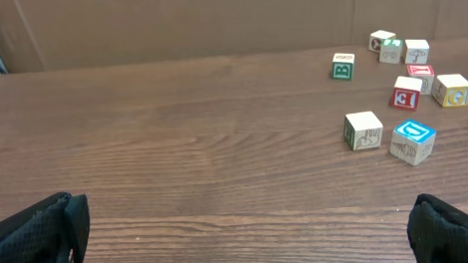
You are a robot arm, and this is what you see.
- If the screen darkens row by row starting at the top, which of the green-faced cube seen at <345, 58> or the blue-faced cube seen at <412, 134> goes dark first?
- The green-faced cube.
- Treating the picture as a map oriented with south at the top, which is further south: the blue-faced cube seen at <412, 134> or the green-faced cube seen at <345, 58>?
- The green-faced cube.
- If this photo were cropped to just its left half, would most of the red-lettered cube seen at <406, 96> survive the crop?
- No.
- Someone ordered these by distance from the lens, farthest first: the green-faced cube seen at <345, 58>, then the blue-faced cube seen at <412, 134>. Is that correct or wrong?
- Correct.
- Sweeping sideways from the photo's centre, which direction gets you to the red-lettered cube seen at <406, 96> before you hit the edge, left or right?
- Right.
